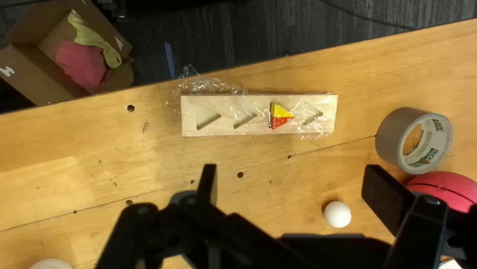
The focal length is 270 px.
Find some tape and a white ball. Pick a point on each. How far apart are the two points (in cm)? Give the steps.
Tape: at (419, 161), depth ≈ 42.5 cm
White ball: at (337, 209), depth ≈ 42.0 cm
Gap across the image ≈ 14.9 cm
Depth gap = 42.5 - 42.0 = 0.5 cm
Distance = sqrt(gap across the image^2 + depth gap^2) = sqrt(14.9^2 + 0.5^2) = 14.9 cm
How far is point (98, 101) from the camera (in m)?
0.338
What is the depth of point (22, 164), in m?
0.340
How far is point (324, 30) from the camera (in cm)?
122.8
